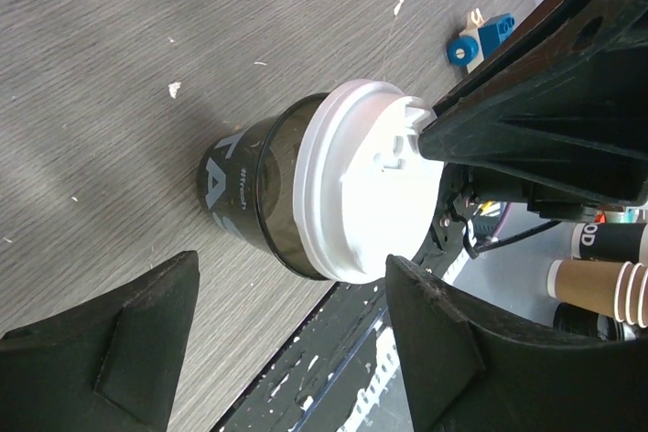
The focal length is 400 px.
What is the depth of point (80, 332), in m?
0.074
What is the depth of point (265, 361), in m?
0.290
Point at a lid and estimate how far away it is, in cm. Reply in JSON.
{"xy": [366, 179], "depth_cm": 15.3}
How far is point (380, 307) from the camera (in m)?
0.368
